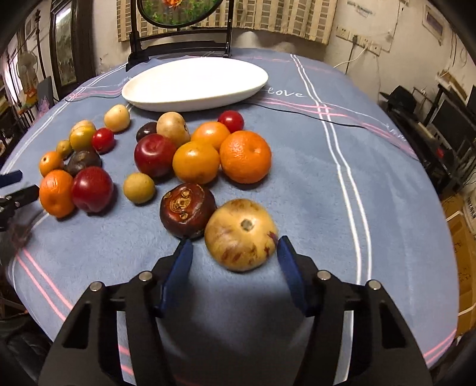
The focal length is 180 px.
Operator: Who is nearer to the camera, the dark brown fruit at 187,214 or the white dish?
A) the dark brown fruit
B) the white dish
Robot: A) the dark brown fruit
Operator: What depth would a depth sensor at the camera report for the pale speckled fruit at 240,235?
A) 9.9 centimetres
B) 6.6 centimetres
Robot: A) 9.9 centimetres
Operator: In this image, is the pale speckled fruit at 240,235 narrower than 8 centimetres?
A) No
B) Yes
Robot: B) Yes
